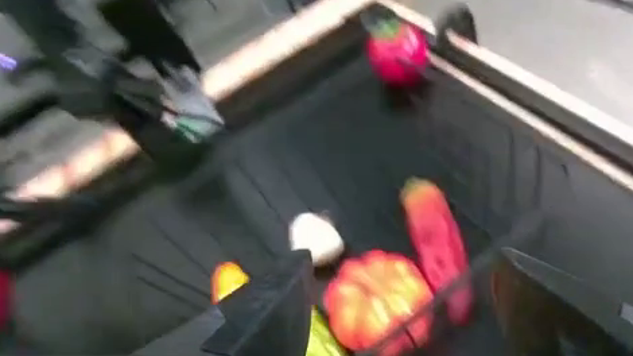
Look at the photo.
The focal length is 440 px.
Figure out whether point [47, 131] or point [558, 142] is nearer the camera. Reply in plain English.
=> Point [558, 142], by the look of it.
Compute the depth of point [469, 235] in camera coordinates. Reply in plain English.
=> Its depth is about 15.3 inches.
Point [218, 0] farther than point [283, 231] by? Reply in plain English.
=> About 110.6 inches.
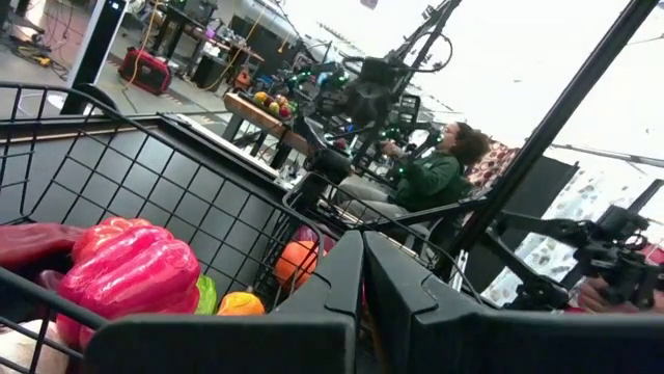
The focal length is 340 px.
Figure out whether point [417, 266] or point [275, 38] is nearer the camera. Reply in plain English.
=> Point [417, 266], by the look of it.
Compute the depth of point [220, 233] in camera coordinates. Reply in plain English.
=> Its depth is about 18.8 inches.
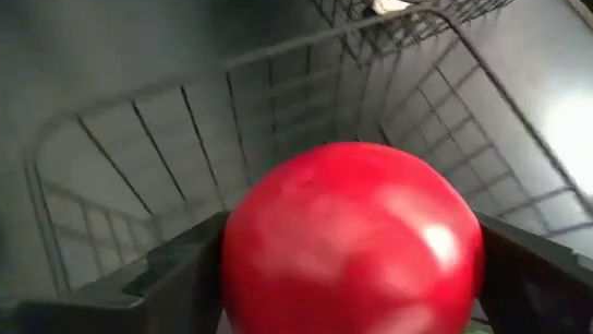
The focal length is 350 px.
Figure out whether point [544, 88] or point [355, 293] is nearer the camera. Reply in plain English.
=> Point [355, 293], by the look of it.
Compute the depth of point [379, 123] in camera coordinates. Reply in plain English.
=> Its depth is about 14.2 inches.
